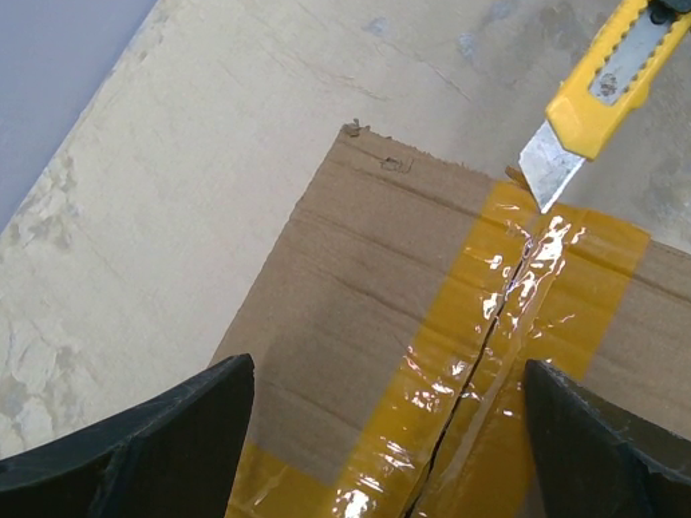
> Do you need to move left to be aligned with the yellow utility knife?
no
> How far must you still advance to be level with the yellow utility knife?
~7.7 centimeters
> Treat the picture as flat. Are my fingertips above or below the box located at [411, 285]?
below
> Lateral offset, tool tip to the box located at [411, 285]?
right: 0.7 centimeters
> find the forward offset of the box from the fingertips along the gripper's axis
~2.7 centimeters
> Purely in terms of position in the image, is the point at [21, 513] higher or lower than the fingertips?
lower
